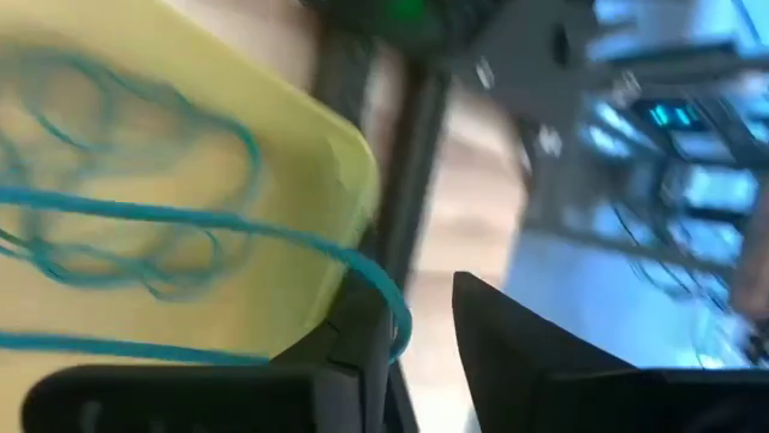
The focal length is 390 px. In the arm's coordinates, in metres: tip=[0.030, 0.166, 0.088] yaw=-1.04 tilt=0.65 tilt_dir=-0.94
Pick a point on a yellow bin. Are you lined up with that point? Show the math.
Yellow bin: at (266, 304)
Spot straight below the gripper: (279, 205)
Error right in the image: about -0.013 m
Error up in the image: about -0.047 m
Image right, in the arm's axes = (cos(yaw), sin(yaw)) = (cos(-1.04), sin(-1.04)) = (0.506, -0.862)
Image up, in the arm's axes = (-sin(yaw), cos(yaw)) = (0.862, 0.506)
Move = error right * image right + error up * image up = -0.013 * (0.506, -0.862) + (-0.047) * (0.862, 0.506) = (-0.047, -0.013) m
Target = tip + move = (0.030, 0.166) + (-0.047, -0.013) = (-0.017, 0.153) m
Length of the move = sqrt((-0.047)^2 + (-0.013)^2) = 0.049 m
Lined up (within 0.02 m)? 0.049 >= 0.02, so no
